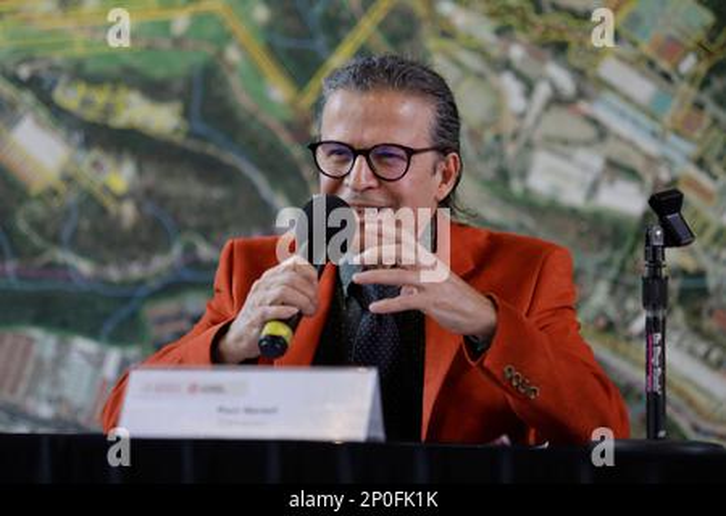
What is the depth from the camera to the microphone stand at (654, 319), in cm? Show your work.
Edges: (655, 225), (654, 439)
Actual size across the view ≈ 25.5 cm
Size in pixels = √((655 - 654)² + (439 - 225)²) = 214 px
Focal length ≈ 4540 px
Depth = focal length × actual size / size in pixels = 4540 × 25.5 / 214 = 541.0 cm
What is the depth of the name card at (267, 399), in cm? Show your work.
Edges: (122, 406), (382, 406)
Actual size across the view ≈ 28.6 cm
Size in pixels = 382 - 122 = 260 px
Depth = focal length × actual size / size in pixels = 4540 × 28.6 / 260 = 499.4 cm
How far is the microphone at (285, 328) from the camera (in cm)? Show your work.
Edges: (336, 195), (280, 356)
Actual size across the view ≈ 20.4 cm
Size in pixels = √((336 - 280)² + (356 - 195)²) = 170 px
Depth = focal length × actual size / size in pixels = 4540 × 20.4 / 170 = 544.8 cm
